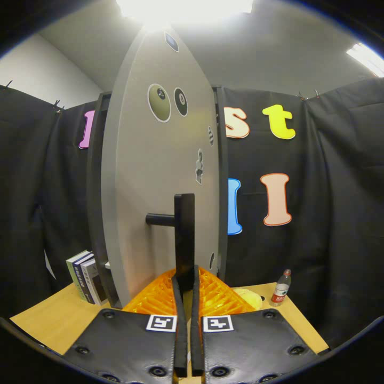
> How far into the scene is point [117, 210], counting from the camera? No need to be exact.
4 inches.
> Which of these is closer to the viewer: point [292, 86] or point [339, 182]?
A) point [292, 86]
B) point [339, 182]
B
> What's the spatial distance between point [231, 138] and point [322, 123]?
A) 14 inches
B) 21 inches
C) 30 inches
B
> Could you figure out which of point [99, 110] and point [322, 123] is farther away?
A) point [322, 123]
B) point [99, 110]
A
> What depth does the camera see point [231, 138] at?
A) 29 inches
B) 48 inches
A
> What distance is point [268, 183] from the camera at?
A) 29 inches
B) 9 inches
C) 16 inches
A
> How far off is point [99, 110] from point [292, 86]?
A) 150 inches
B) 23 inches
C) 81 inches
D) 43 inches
D
